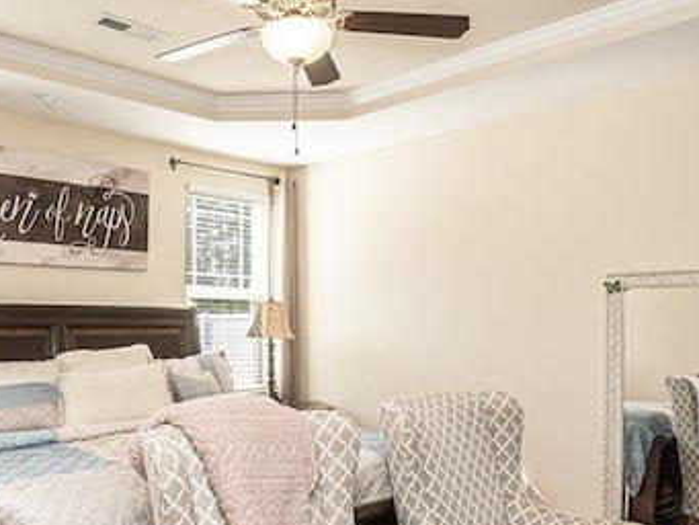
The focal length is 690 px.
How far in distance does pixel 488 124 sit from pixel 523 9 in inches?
51.2

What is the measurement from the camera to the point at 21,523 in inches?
78.9

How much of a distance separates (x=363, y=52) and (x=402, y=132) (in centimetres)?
110

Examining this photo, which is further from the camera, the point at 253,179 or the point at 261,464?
the point at 253,179

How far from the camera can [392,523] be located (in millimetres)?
2793

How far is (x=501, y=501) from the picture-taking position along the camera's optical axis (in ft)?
9.25

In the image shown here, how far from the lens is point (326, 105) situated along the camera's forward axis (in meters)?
4.62

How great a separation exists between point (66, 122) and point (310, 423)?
10.3 feet

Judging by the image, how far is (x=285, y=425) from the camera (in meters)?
2.23

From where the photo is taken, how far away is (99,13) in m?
3.36

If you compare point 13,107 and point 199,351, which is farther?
point 199,351

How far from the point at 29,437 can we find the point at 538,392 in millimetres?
2953

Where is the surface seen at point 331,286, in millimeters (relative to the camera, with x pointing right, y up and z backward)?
(-163, -200, -5669)

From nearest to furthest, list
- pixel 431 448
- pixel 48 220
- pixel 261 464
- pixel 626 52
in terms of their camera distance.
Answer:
pixel 261 464, pixel 431 448, pixel 626 52, pixel 48 220

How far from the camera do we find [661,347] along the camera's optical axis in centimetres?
394

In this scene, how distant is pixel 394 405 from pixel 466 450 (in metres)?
0.36

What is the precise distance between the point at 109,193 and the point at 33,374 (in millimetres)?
1637

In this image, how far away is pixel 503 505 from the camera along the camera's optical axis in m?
2.83

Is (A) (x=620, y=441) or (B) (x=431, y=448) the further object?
(A) (x=620, y=441)

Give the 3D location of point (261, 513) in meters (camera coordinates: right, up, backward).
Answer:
(-0.26, -0.73, -1.95)

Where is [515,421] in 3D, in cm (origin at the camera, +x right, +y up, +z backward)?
(69, -67, -295)

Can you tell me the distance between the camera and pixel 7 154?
420 cm

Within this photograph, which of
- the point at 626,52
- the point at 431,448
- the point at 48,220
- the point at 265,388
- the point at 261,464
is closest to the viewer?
the point at 261,464
